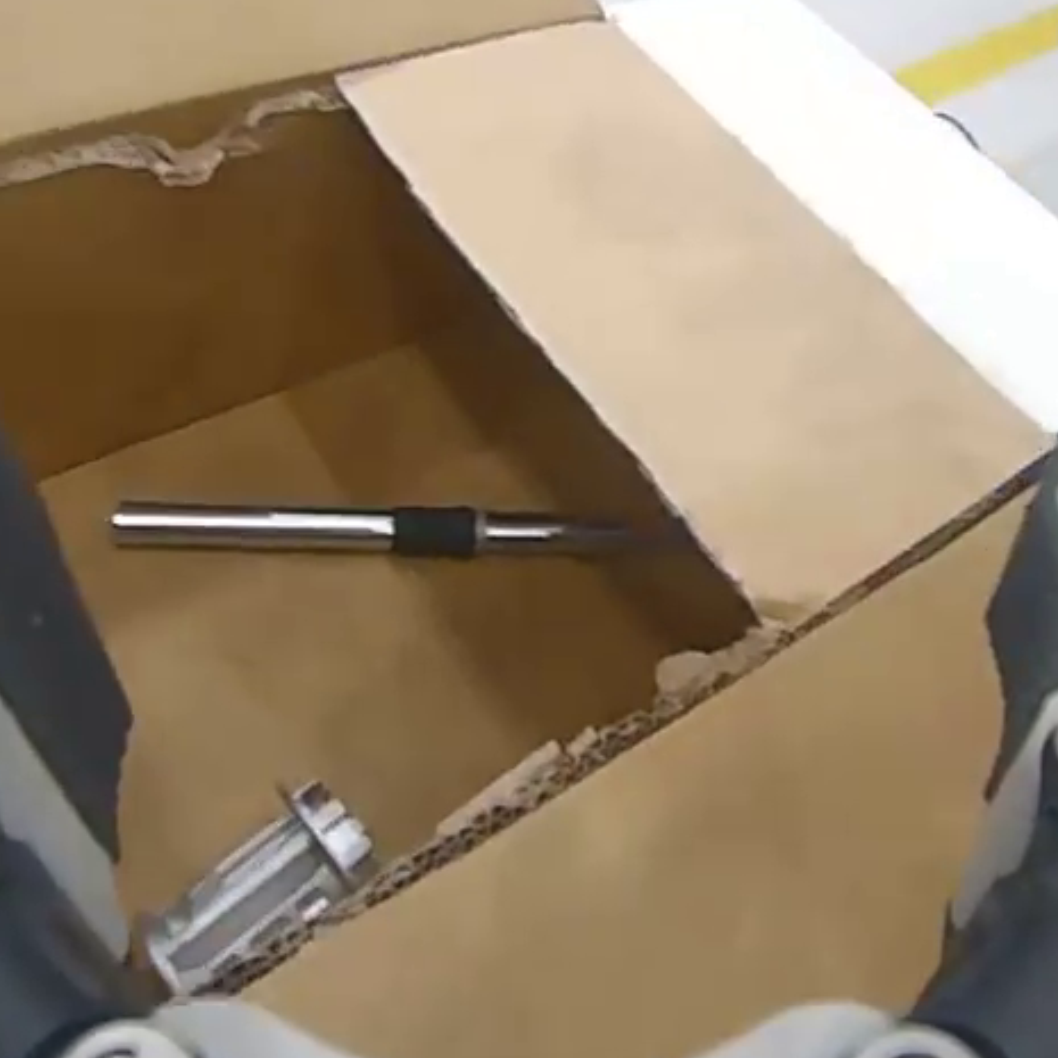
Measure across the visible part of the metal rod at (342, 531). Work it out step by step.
True size ≈ 21.6 cm
Edges: (110, 528), (649, 536)
Apparent size = √((649 − 110)² + (536 − 528)²) = 539 px
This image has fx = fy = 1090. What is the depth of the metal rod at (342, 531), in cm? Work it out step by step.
Depth = focal length × true size / apparent size = 1090 × 21.6 / 539 = 43.7 cm
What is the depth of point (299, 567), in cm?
42.7
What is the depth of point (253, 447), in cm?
46.1
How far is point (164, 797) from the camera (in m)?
0.36
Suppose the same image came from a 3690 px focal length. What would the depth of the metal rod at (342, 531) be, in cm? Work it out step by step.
Depth = focal length × true size / apparent size = 3690 × 21.6 / 539 = 147.9 cm
